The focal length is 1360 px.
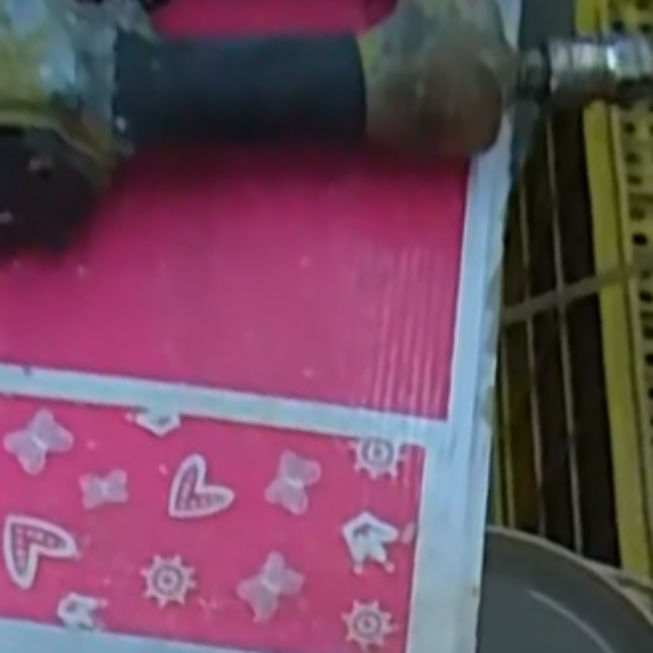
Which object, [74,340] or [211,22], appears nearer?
[74,340]

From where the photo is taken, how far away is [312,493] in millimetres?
419

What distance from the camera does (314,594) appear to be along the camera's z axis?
1.322 feet

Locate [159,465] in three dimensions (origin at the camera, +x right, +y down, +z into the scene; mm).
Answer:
(-52, 43, 420)

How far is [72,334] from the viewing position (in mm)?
445

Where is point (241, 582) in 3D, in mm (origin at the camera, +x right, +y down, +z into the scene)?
(-25, 77, 404)

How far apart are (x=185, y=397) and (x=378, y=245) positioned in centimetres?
8.5

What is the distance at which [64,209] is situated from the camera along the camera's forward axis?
16.94 inches

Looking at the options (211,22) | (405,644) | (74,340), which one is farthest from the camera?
(211,22)

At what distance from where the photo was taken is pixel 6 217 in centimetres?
43.0

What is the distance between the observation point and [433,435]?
0.43m

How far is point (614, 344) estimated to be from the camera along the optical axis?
2.864ft

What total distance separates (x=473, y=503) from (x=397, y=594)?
0.130 ft

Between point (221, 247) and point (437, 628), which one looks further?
point (221, 247)

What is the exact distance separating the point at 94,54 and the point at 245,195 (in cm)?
6.5

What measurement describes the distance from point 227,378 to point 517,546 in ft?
1.19

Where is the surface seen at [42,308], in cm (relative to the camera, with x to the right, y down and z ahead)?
(-9.3, -0.6, 44.2)

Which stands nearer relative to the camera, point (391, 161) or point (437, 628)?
point (437, 628)

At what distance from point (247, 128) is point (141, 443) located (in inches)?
4.23

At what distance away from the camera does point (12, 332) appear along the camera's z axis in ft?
1.45

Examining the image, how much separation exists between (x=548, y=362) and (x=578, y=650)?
0.31 metres

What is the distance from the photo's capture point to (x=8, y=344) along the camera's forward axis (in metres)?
0.44

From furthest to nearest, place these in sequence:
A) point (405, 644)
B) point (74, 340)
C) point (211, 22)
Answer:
1. point (211, 22)
2. point (74, 340)
3. point (405, 644)
